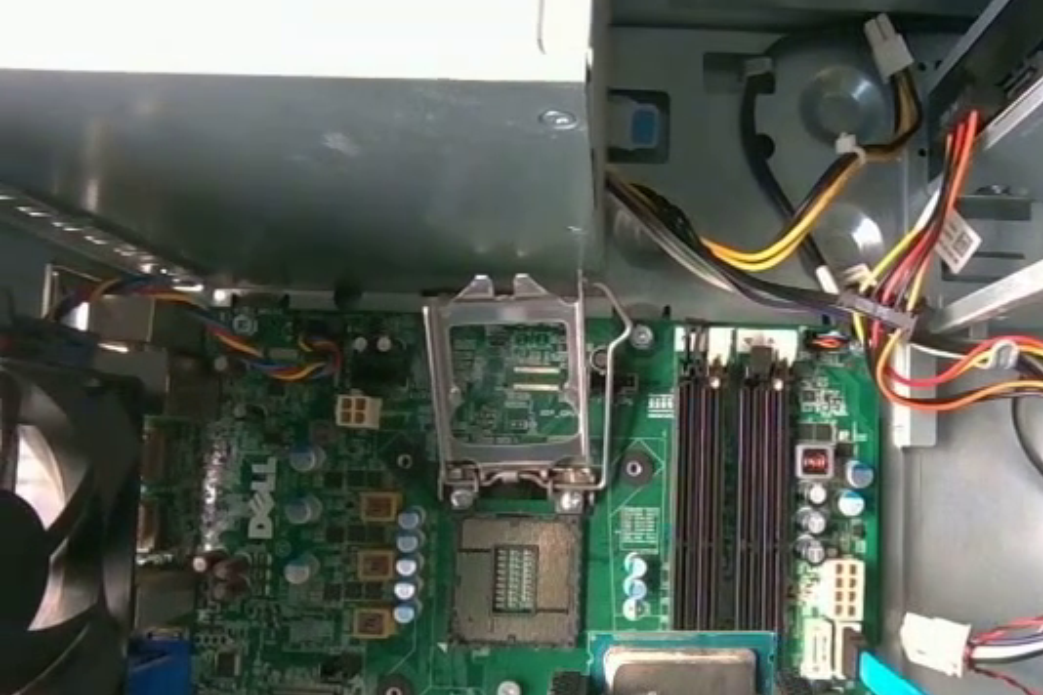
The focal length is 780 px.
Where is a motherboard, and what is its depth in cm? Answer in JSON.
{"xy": [383, 613], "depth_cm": 24.2}
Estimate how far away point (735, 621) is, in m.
0.244
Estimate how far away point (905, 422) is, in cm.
26.3
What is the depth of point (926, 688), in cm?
26.3
